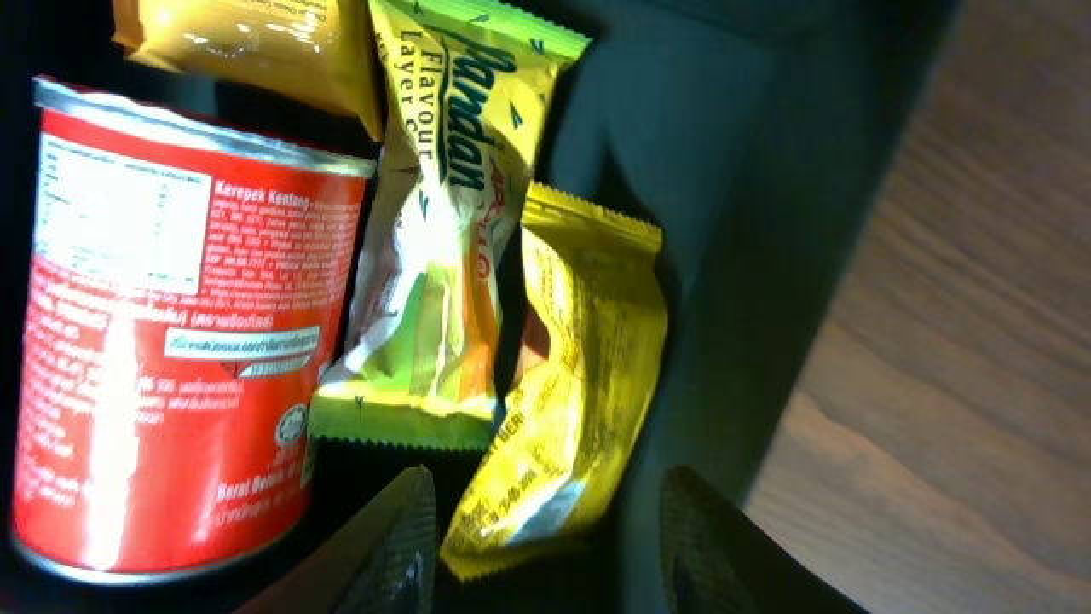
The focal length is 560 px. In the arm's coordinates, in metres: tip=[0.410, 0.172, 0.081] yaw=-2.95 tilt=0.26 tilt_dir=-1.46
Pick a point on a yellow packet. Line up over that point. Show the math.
Yellow packet: pixel (542, 485)
Going straight down, the gripper lands at: (537, 408)
Gap right in the image: about 0.001 m
Gap up in the image: about -0.021 m
Image right, in the arm's axes = (cos(yaw), sin(yaw)) = (cos(-2.95), sin(-2.95)) = (-0.982, -0.190)
Image up, in the arm's axes = (-sin(yaw), cos(yaw)) = (0.190, -0.982)
Move = gap right * image right + gap up * image up = 0.001 * (-0.982, -0.190) + (-0.021) * (0.190, -0.982) = (-0.005, 0.020) m
Target = tip + move = (0.410, 0.172) + (-0.005, 0.020) = (0.405, 0.192) m
Distance to move = sqrt((-0.005)^2 + 0.020^2) = 0.021 m
Lined up before the move (within 0.02 m)? 0.021 >= 0.02, so no
